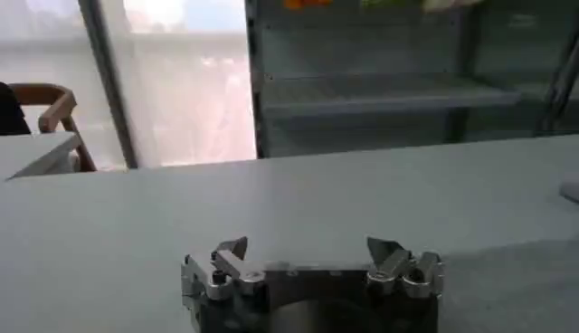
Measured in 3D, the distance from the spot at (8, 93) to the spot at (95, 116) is 33.3 centimetres.
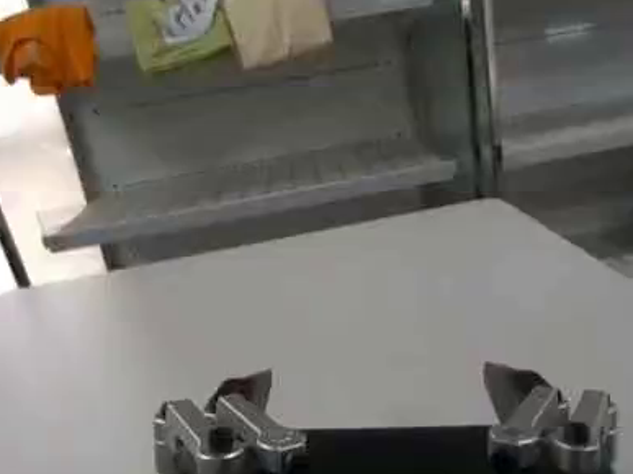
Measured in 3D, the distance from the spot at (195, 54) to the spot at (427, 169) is 53.3 centimetres.
